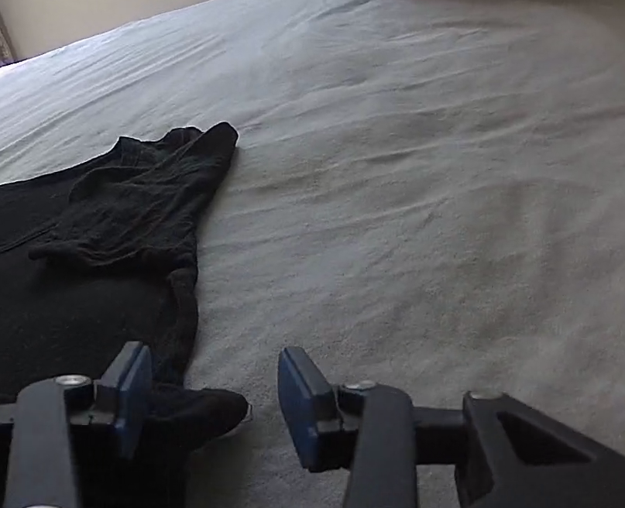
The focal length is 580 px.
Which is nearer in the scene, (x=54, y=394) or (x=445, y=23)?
(x=54, y=394)

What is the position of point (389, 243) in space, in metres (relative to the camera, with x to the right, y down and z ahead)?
(0.037, -0.005, 0.273)

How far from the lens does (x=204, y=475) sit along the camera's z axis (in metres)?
0.17

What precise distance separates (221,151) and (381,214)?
0.489 feet

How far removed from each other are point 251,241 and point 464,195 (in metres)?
0.12

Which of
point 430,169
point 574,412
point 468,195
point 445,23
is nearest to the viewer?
point 574,412

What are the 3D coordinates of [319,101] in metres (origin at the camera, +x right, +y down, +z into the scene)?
(0.008, -0.125, 0.468)

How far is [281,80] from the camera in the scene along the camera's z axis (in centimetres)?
54.6

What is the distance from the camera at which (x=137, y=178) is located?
0.40 metres

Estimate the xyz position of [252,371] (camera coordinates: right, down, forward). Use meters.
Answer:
(-0.022, 0.045, 0.215)

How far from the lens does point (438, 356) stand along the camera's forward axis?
20.3 centimetres

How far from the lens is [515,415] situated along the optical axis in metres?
0.08

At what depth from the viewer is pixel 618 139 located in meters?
0.30

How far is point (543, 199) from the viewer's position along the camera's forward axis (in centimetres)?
27.3

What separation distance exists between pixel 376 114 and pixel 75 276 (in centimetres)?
23.8

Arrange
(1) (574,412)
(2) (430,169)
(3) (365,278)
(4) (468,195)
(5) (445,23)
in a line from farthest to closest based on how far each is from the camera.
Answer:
(5) (445,23)
(2) (430,169)
(4) (468,195)
(3) (365,278)
(1) (574,412)

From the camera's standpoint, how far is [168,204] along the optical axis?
1.156 ft

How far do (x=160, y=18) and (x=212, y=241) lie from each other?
3.924ft

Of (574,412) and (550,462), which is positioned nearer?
(550,462)

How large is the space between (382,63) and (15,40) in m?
2.55

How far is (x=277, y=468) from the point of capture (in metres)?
0.17

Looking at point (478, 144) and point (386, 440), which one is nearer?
point (386, 440)

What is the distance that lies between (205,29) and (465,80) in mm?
689
